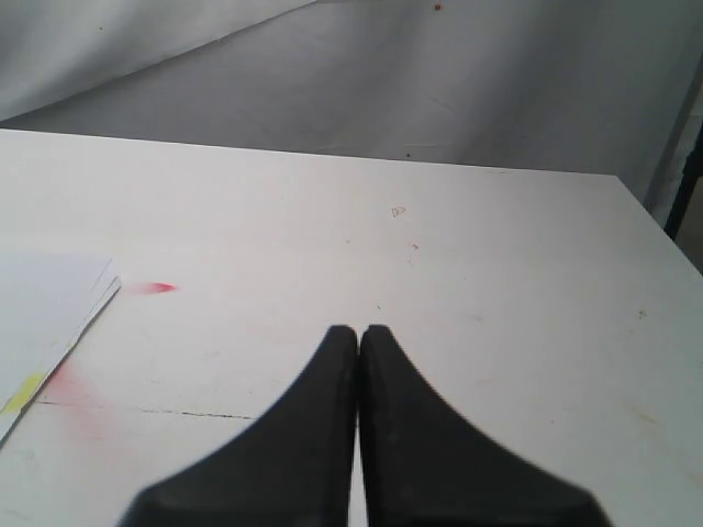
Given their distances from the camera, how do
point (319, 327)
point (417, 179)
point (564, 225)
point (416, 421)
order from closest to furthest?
1. point (416, 421)
2. point (319, 327)
3. point (564, 225)
4. point (417, 179)

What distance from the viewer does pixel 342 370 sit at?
94 millimetres

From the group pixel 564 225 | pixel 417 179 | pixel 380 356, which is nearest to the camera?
pixel 380 356

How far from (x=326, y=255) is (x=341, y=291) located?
0.178ft

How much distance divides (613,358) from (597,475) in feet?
0.363

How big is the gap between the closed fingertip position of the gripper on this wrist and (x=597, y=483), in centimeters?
25.6

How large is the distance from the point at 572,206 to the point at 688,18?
47.1cm

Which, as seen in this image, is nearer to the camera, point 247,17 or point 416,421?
point 416,421

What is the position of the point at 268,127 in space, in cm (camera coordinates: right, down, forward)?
(-14.2, -19.8, 94.5)

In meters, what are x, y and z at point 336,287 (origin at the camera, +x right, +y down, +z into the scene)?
(-0.011, 0.038, 0.449)

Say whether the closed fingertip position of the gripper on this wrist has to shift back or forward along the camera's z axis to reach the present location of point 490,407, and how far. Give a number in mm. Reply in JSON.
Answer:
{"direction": "forward", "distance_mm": 230}

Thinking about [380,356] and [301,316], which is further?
[301,316]

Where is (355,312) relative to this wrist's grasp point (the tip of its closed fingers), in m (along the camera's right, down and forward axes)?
(0.002, 0.022, 0.302)

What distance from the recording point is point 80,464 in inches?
11.70

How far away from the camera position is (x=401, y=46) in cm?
87.1

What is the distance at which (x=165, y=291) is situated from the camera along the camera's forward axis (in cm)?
42.9

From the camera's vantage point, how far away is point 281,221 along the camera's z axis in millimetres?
536

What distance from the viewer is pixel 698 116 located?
908 mm

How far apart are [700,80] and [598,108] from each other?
15.9 centimetres

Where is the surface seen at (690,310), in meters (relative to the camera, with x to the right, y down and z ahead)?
(0.284, 0.058, 0.457)

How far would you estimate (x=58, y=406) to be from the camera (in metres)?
0.329

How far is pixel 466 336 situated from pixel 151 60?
0.715 metres

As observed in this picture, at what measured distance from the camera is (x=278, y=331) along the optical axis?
0.398 meters

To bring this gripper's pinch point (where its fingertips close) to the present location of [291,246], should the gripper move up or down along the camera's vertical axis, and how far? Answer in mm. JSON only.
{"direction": "up", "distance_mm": 29}

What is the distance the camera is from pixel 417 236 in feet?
1.728

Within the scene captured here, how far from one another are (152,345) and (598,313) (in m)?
0.346

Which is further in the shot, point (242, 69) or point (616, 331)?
point (242, 69)
